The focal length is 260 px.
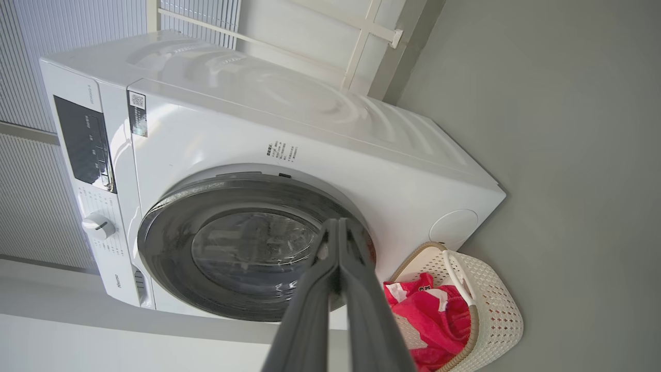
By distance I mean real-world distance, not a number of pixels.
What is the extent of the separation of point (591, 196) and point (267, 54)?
1330 millimetres

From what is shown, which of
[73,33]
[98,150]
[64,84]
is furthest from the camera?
[73,33]

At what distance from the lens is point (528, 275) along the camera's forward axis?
47.1 cm

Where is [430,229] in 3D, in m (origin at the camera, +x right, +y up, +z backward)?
(0.225, -0.049, -0.562)

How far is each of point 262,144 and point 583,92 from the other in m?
0.58

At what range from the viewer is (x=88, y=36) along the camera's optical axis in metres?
1.12

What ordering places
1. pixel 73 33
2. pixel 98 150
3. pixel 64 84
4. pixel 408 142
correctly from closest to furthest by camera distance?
pixel 64 84, pixel 98 150, pixel 408 142, pixel 73 33

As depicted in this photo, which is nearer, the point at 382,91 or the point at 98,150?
the point at 98,150

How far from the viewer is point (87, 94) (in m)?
0.37

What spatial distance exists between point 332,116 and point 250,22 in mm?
983

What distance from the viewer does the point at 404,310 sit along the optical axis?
0.61 meters

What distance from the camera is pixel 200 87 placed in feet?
1.42

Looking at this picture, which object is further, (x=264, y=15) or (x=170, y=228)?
(x=264, y=15)

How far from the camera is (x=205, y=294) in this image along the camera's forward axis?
0.59 m

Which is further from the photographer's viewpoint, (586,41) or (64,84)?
(586,41)

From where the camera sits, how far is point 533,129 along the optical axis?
1.697ft

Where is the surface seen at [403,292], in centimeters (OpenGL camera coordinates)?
(18.7, -21.5, -63.6)

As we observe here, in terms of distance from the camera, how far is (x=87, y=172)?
0.45 metres

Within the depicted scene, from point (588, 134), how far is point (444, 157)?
0.24 metres

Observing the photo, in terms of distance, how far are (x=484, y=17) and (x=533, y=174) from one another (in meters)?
0.55

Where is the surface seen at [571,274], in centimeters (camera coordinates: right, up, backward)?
(40.0, -11.1, -40.1)

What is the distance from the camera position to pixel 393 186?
0.49m

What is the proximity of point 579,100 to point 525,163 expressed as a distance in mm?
139
